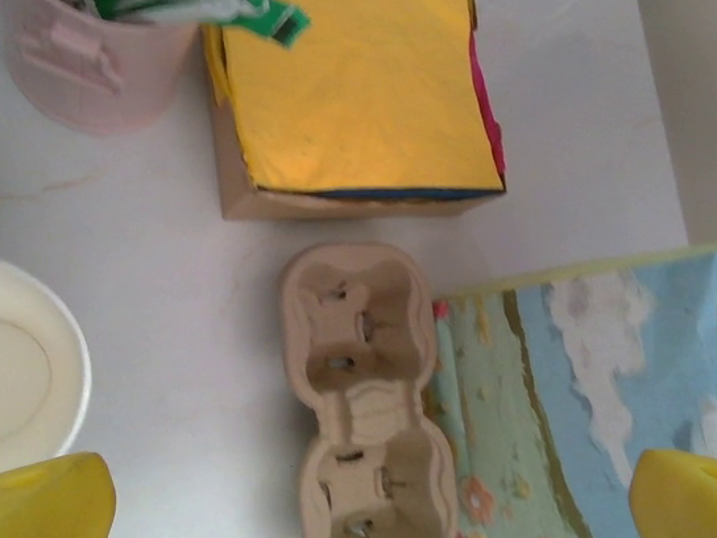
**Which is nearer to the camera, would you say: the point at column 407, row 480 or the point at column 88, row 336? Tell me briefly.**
The closer one is the point at column 88, row 336.

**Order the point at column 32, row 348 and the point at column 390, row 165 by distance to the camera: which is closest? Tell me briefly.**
The point at column 32, row 348 is nearer.

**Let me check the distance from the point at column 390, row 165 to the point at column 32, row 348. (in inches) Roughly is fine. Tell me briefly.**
Close to 9in.

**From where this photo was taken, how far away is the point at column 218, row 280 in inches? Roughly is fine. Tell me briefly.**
Depth: 13in.

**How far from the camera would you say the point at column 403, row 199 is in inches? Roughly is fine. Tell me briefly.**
14in, roughly.

